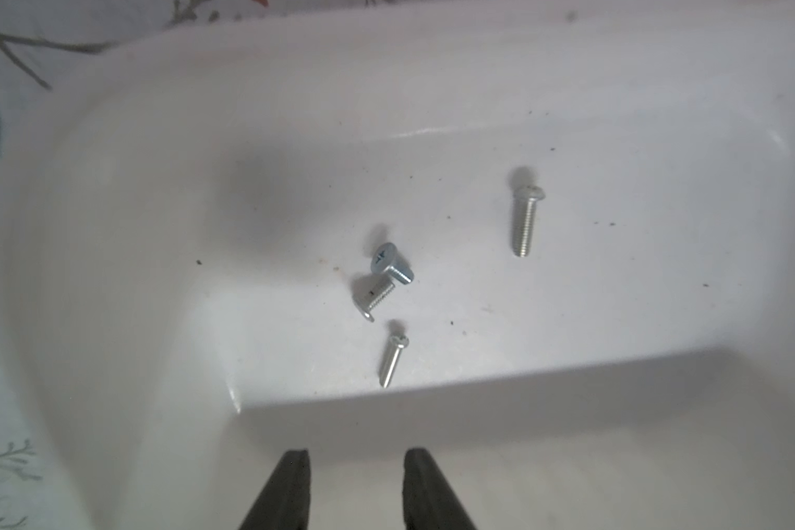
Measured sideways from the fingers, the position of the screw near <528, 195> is 5.4 centimetres right.
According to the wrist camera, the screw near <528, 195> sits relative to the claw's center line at 5.6 centimetres up.
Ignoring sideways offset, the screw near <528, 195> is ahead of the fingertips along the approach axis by 5.2 centimetres.
